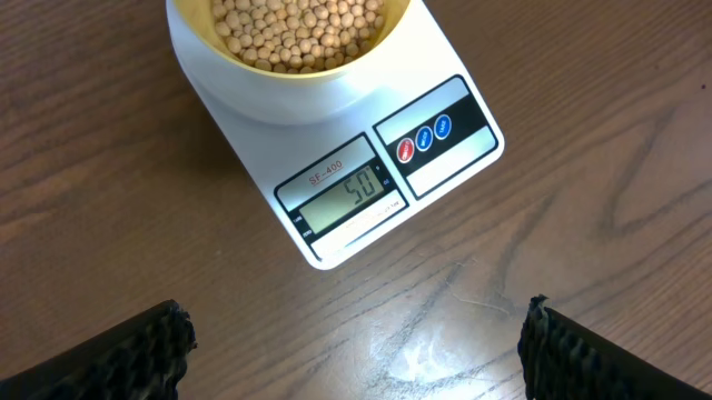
Work out how far the scale near [352, 170] is from the camera's viewpoint. (Unit: cm) Roughly is fine. Answer in JSON.
Answer: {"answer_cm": 22}
fingertips—the pale yellow bowl near [194, 17] distance, in cm? Roughly is fine. Answer in JSON.
Answer: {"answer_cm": 15}
I need to point straight at the blue button near [443, 122]. How much left/right, how much up/down, in cm? Roughly is fine. Answer in JSON. Count left and down as positive.
Answer: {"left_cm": -5, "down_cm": -2}
Would the hand remain short of the blue button near [443, 122] following a 7 cm forward move along its axis? Answer in JSON.
Answer: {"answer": true}
